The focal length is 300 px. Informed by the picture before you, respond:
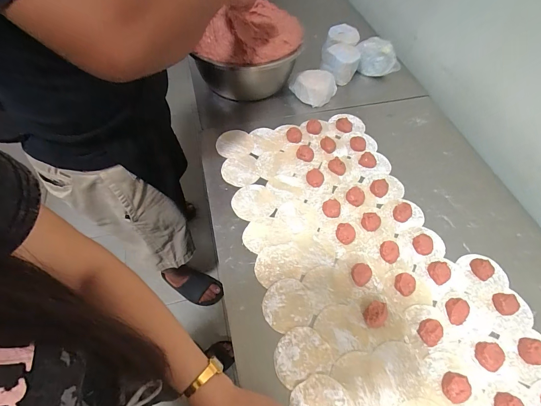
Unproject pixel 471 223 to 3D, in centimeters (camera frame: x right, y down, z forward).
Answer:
(37.9, 3.9, 56.9)

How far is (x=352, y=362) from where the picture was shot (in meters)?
0.435

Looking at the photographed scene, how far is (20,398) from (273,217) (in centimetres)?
44.3

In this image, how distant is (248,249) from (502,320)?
0.418 m

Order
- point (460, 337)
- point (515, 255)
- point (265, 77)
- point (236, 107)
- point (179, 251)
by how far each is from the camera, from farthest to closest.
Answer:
point (179, 251), point (236, 107), point (265, 77), point (515, 255), point (460, 337)

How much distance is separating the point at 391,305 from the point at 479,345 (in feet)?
0.425

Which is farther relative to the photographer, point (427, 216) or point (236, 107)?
point (236, 107)

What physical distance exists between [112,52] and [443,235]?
23.61 inches

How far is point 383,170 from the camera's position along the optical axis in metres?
0.629

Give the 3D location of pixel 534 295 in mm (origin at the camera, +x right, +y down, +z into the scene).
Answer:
(432, 152, 493)

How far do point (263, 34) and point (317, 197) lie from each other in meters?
0.408

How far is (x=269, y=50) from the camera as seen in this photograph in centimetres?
61.4

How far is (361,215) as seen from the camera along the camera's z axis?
0.570 metres

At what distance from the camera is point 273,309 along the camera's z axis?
1.562 feet

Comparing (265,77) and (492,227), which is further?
(265,77)

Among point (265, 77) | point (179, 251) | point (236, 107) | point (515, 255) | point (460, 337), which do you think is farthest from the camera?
point (179, 251)

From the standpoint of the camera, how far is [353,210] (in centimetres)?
58.1

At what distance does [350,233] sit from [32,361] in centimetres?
46.5

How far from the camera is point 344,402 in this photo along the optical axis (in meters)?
0.408

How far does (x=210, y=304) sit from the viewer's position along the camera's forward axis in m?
1.224

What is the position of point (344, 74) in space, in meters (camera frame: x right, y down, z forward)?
(0.187, -0.323, 0.759)

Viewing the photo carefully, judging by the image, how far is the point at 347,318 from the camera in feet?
1.540

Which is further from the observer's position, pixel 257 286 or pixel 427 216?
pixel 427 216
